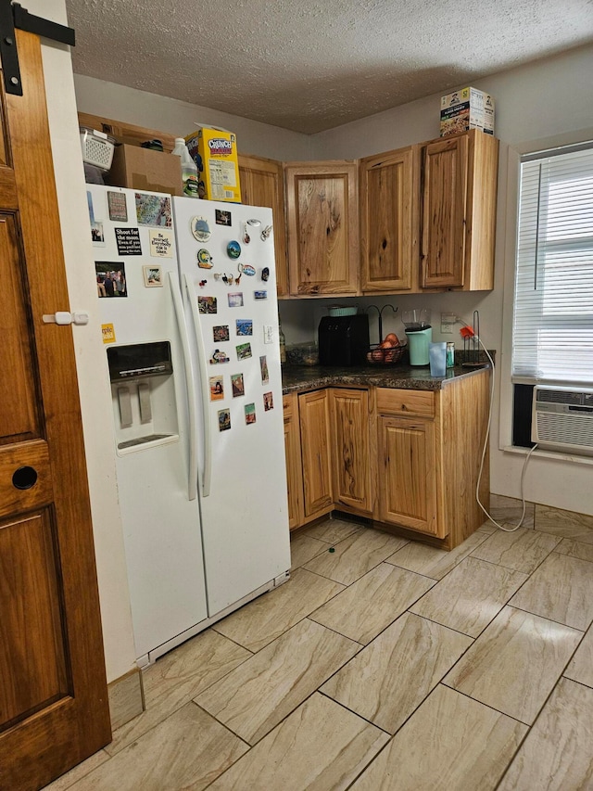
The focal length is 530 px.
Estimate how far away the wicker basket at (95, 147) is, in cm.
182.7
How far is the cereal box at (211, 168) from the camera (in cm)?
219.5
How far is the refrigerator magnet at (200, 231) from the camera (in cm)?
204.1
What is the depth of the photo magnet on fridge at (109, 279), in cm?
179.2
